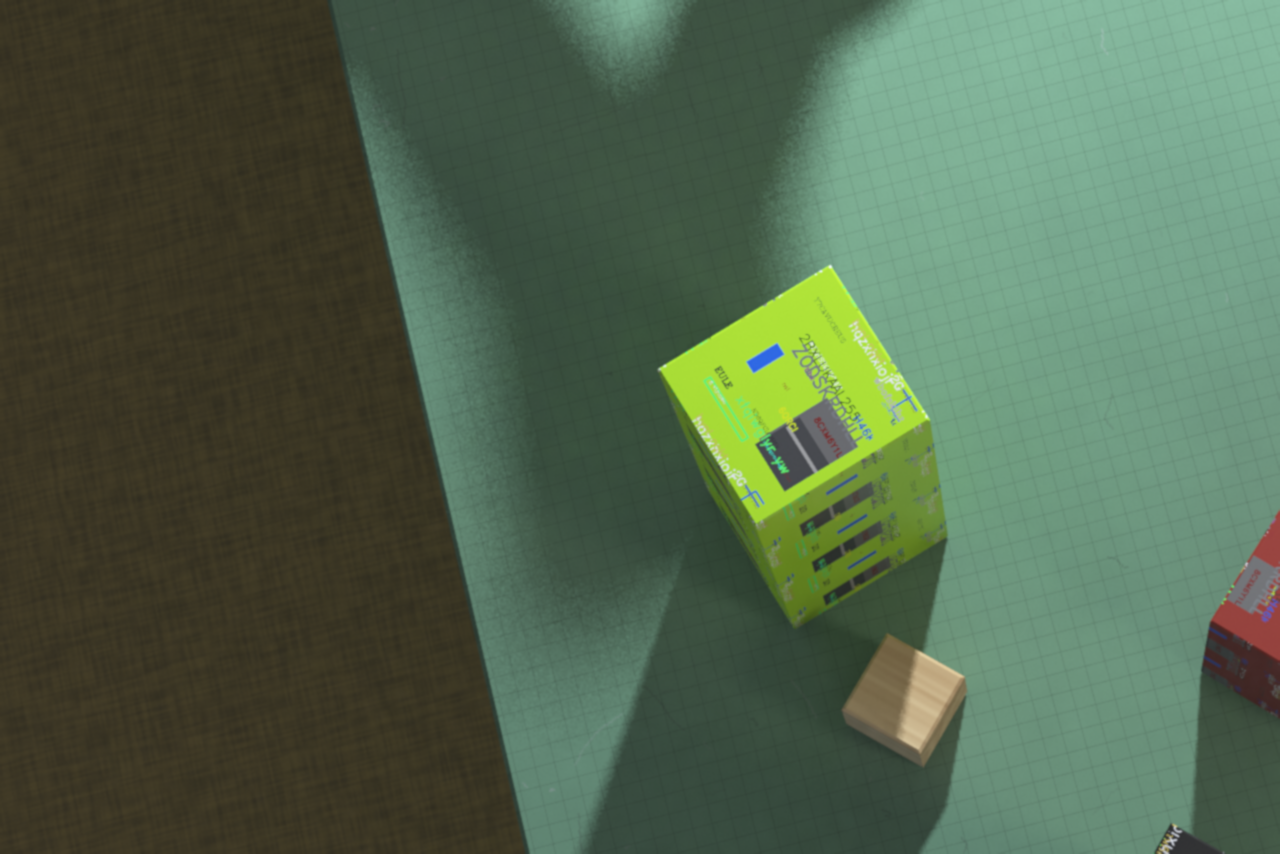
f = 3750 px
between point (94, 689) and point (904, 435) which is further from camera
The farther one is point (94, 689).
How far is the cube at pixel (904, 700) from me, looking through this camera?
Approximately 1.48 m.
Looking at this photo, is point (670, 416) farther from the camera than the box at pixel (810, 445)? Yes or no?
Yes.
